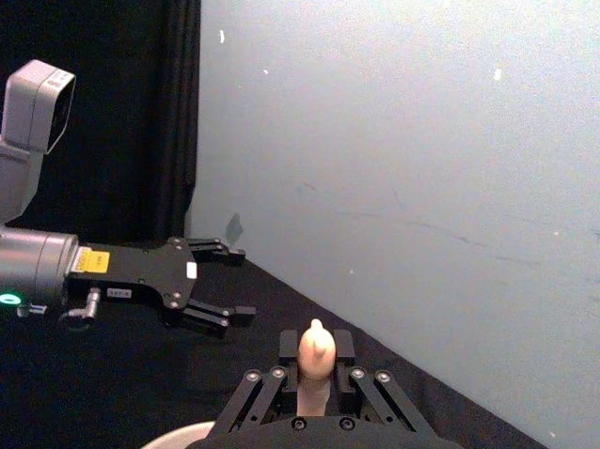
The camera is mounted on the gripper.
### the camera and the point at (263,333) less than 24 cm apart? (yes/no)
No.

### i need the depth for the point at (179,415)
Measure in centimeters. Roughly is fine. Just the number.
35

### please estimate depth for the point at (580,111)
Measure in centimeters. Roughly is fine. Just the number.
34

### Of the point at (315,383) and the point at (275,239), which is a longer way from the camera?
point at (275,239)

